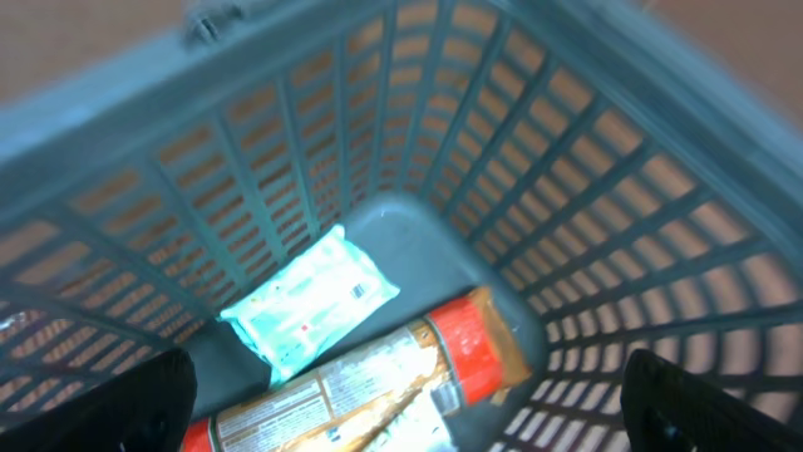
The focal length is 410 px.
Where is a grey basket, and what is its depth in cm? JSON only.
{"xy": [531, 112], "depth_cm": 25.1}
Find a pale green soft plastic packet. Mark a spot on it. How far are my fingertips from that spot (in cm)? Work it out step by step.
Where the fingertips would meet: at (399, 371), depth ≈ 9.5 cm
Pale green soft plastic packet: at (321, 295), depth ≈ 34.9 cm
Ahead = object depth - fingertip depth = 34.9 - 9.5 = 25.4 cm
Right of the fingertips ≈ -6.9 cm
Down from the fingertips ≈ 2.5 cm
Total distance = sqrt(ahead^2 + right^2 + down^2) = sqrt(25.4^2 + (-6.9)^2 + 2.5^2) = 26.4 cm
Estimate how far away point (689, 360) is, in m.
0.238
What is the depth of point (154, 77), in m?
0.149
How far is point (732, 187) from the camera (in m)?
0.194
